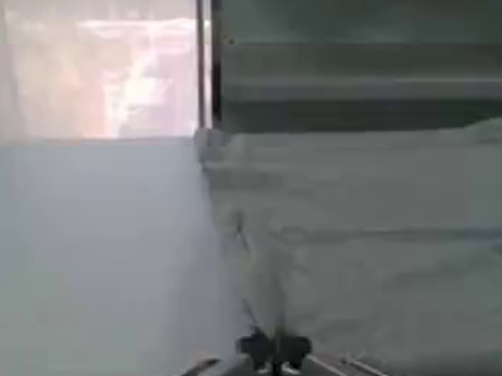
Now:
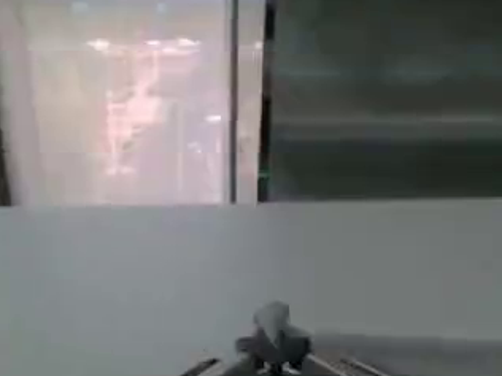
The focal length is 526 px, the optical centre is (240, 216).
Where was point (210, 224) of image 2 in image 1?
[124, 149]
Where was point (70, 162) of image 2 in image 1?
[52, 132]
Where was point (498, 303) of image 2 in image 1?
[342, 198]
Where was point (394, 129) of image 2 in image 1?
[344, 88]
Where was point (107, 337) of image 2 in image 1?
[9, 219]
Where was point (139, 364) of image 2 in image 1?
[28, 234]
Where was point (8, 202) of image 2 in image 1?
out of view
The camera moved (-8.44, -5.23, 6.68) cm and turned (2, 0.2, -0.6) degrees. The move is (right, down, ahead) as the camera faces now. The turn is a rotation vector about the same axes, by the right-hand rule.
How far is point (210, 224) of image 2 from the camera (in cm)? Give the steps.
Match in image 1: (124, 149)
Lens distortion: small
With the camera's turn undone = (124, 149) rotated by (-2, -0.2, 0.6) degrees = (123, 166)
Shift in x = 123 − 210 = -87 px
Pixels from centre = 123 − 240 = -117 px
Depth = (focal length × move right − pixels from centre × move ahead) / shift = (526 × (-8.44) − (-117) × 6.68) / (-87) = (-4439.44 − (-781.56)) / (-87) = -3657.88 / (-87) = 42.0 cm
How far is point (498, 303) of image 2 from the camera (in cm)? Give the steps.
Match in image 1: (342, 198)
Lens distortion: small
With the camera's turn undone = (342, 198) rotated by (-2, -0.2, 0.6) degrees = (340, 217)
Shift in x = 340 − 498 = -158 px
Pixels from centre = 340 − 240 = 100 px
Depth = (focal length × move right − pixels from centre × move ahead) / shift = (526 × (-8.44) − 100 × 6.68) / (-158) = (-4439.44 − 668) / (-158) = -5107.44 / (-158) = 32.3 cm
